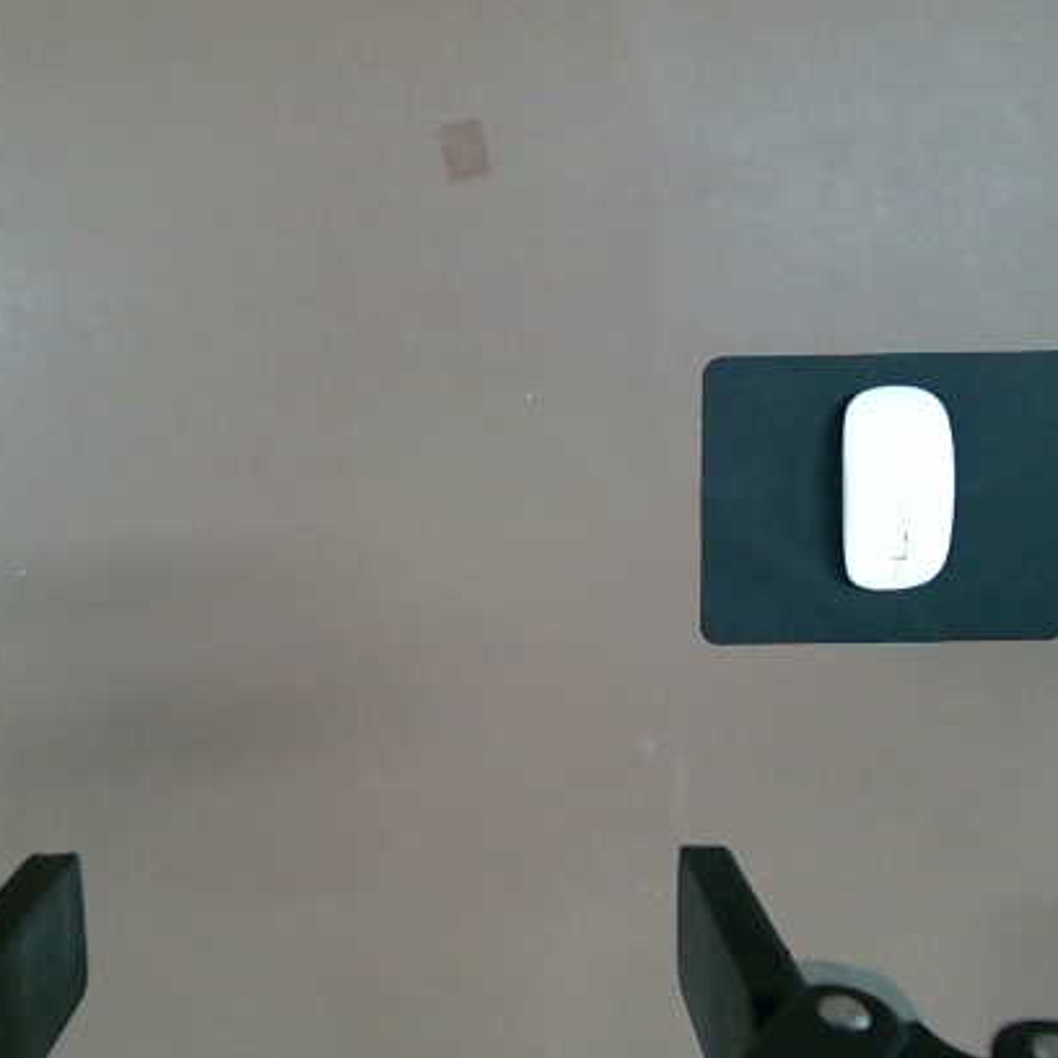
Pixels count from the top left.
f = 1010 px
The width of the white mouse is 6 cm.
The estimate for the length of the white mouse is 11 cm.
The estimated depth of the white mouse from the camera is 54 cm.
